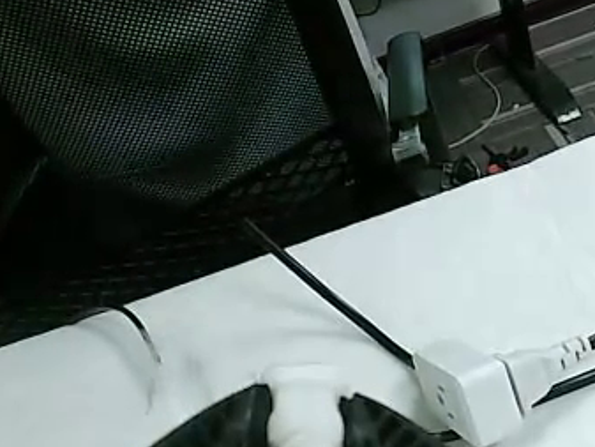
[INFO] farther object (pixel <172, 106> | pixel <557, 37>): pixel <557, 37>
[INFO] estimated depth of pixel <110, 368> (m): 0.43
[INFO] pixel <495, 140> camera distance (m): 1.62
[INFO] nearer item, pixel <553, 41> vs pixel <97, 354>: pixel <97, 354>
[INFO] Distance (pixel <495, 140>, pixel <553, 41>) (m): 0.37
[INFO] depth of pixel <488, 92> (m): 1.77
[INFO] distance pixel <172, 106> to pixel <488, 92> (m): 1.32
